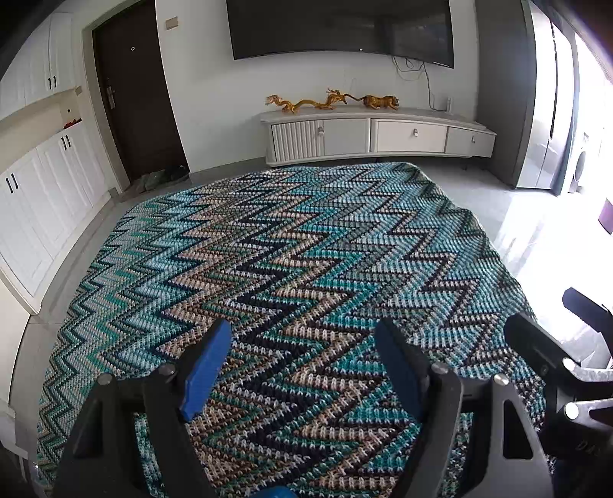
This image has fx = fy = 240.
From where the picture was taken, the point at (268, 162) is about 131.3 cm away.
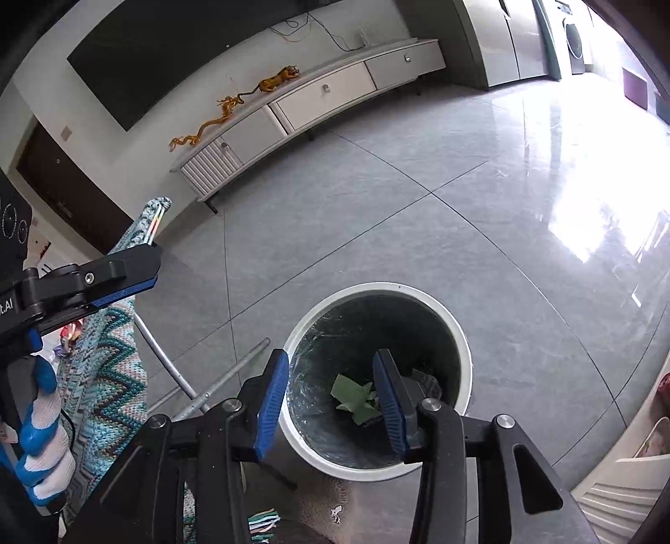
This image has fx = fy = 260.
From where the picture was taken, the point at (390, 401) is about 8.4 cm away.
